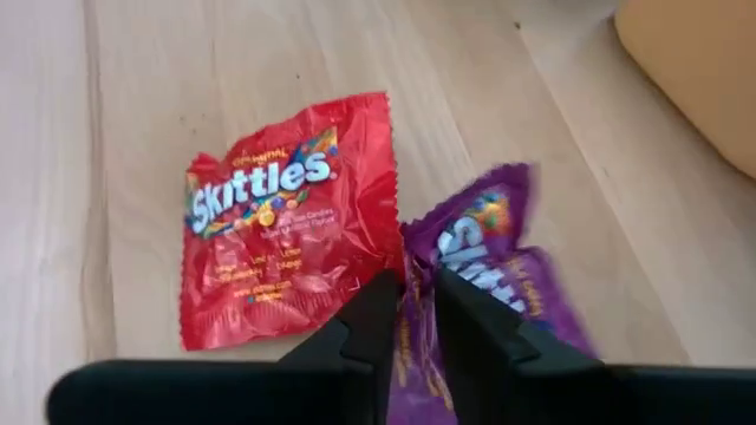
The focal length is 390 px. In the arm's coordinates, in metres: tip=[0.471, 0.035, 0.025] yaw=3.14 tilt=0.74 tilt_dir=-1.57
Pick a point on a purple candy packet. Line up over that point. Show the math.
Purple candy packet: at (463, 237)
Spot straight below the gripper: (418, 280)
Error right in the image ≈ 0.013 m
Error up in the image ≈ 0.011 m
Image right, in the arm's axes = (cos(yaw), sin(yaw)) = (cos(3.14), sin(3.14)) = (-1.000, 0.002)
Image up, in the arm's axes = (-sin(yaw), cos(yaw)) = (-0.002, -1.000)
Move = error right × image right + error up × image up = 0.013 × (-1.000, 0.002) + 0.011 × (-0.002, -1.000) = (-0.013, -0.011) m
Target = tip + move = (0.471, 0.035) + (-0.013, -0.011) = (0.458, 0.024) m
Length of the move = √((-0.013)² + (-0.011)²) = 0.017 m
Already lined up (within 0.02 m)? 0.017 < 0.02, so yes
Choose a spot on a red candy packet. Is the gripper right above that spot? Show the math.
Red candy packet: at (292, 236)
Spot straight below the gripper: (418, 280)
Error right in the image ≈ -0.036 m
Error up in the image ≈ 0.012 m
Image right, in the arm's axes = (cos(yaw), sin(yaw)) = (cos(3.14), sin(3.14)) = (-1.000, 0.002)
Image up, in the arm's axes = (-sin(yaw), cos(yaw)) = (-0.002, -1.000)
Move = error right × image right + error up × image up = -0.036 × (-1.000, 0.002) + 0.012 × (-0.002, -1.000) = (0.036, -0.012) m
Target = tip + move = (0.471, 0.035) + (0.036, -0.012) = (0.507, 0.023) m
Length of the move = √(0.036² + (-0.012)²) = 0.038 m
Lined up (within 0.02 m)? 0.038 ≥ 0.02, so no
